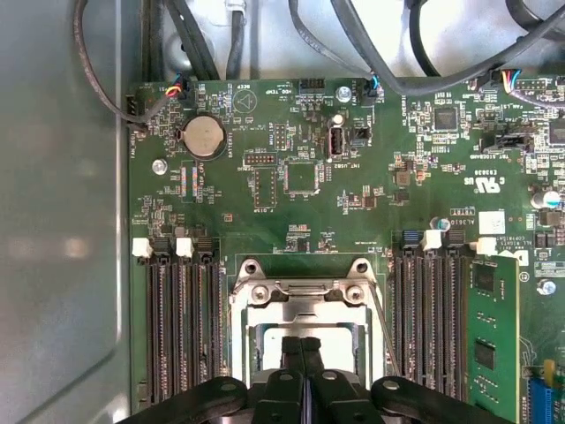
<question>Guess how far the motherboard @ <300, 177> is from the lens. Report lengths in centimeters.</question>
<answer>17.8 cm or so.</answer>
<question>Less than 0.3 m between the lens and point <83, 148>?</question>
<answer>yes</answer>
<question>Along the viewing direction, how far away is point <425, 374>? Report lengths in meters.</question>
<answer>Its depth is about 0.173 m.</answer>
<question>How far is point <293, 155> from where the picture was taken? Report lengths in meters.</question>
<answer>Roughly 0.178 m from the viewpoint.</answer>
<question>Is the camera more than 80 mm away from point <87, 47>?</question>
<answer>yes</answer>
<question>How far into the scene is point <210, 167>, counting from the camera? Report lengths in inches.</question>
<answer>About 7.1 in.</answer>
